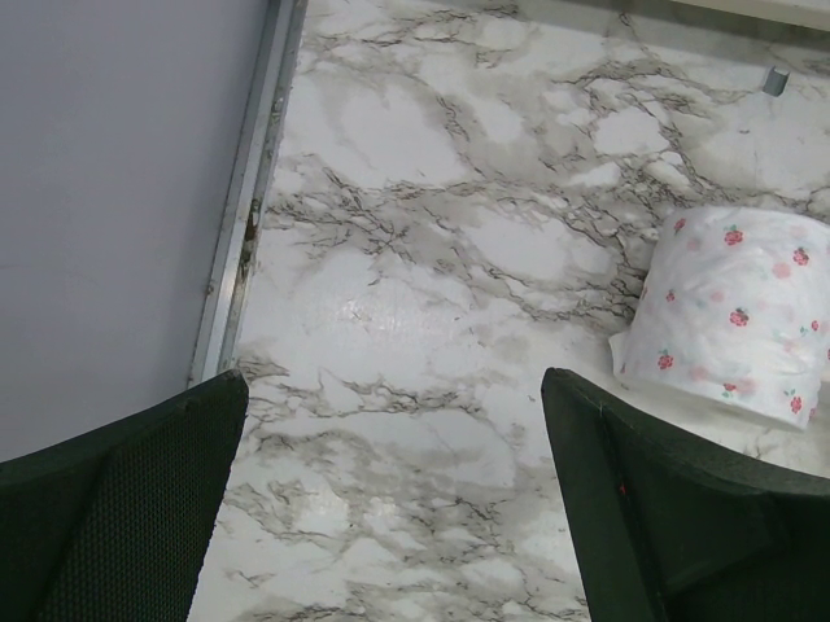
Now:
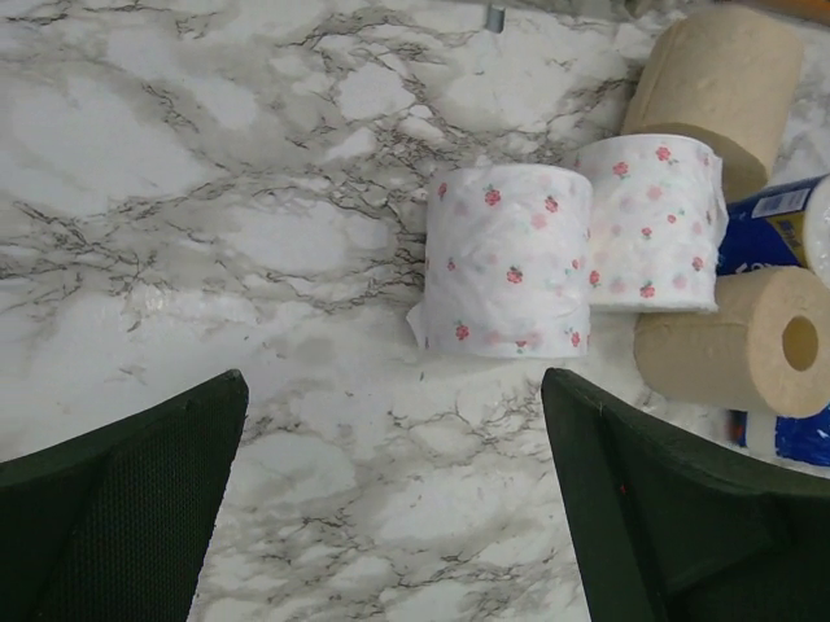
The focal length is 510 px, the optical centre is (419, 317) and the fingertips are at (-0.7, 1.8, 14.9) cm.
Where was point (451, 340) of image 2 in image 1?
[652, 368]
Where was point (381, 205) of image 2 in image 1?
[610, 235]
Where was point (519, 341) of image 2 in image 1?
[728, 384]
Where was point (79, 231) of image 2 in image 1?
[359, 198]
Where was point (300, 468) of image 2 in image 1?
[468, 449]
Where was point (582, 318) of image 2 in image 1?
[810, 387]
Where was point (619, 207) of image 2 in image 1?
out of view
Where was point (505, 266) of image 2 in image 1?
[730, 306]
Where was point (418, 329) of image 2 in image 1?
[617, 354]
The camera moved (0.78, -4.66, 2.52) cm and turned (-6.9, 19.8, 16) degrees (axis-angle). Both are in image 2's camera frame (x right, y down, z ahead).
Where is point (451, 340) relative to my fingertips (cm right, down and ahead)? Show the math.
Match in image 1: (652, 368)
Lens distortion: small
Without the rotation = (652, 368) rotated by (6.9, -19.8, -16) degrees = (460, 268)
Disparity in y = 268 - 340 = -72 px
Pixels from centre = 268 - 317 = -49 px
Depth = (focal length * move down - pixels from centre * move ahead) / disparity = (510 * (-4.66) - (-49) * 2.52) / (-72) = (-2376.6 - (-123.48)) / (-72) = -2253.12 / (-72) = 31.3 cm
Right of the camera = (x - centre x) * depth / focal length = (451 - 419) * 31.3 / 510 = 2.0 cm
Down from the camera = (y - centre y) * depth / focal length = (340 - 317) * 31.3 / 510 = 1.4 cm
Offset = (right, down, depth) - fingertips = (2.0, 1.4, 31.3) - (-0.7, 1.8, 14.9) = (2.7, -0.4, 16.4) cm
Between the fingers? no
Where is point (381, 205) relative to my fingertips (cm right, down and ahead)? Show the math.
Match in image 1: (610, 235)
Lens distortion: small
Without the rotation = (610, 235) rotated by (6.9, -19.8, -16) degrees = (393, 153)
Disparity in y = 153 - 205 = -52 px
Pixels from centre = 153 - 317 = -164 px
Depth = (focal length * move down - pixels from centre * move ahead) / disparity = (510 * (-4.66) - (-164) * 2.52) / (-52) = (-2376.6 - (-413.28)) / (-52) = -1963.32 / (-52) = 37.8 cm
Right of the camera = (x - centre x) * depth / focal length = (381 - 419) * 37.8 / 510 = -2.8 cm
Down from the camera = (y - centre y) * depth / focal length = (205 - 317) * 37.8 / 510 = -8.3 cm
Offset = (right, down, depth) - fingertips = (-2.8, -8.3, 37.8) - (-0.7, 1.8, 14.9) = (-2.1, -10.1, 22.9) cm
Between the fingers? no
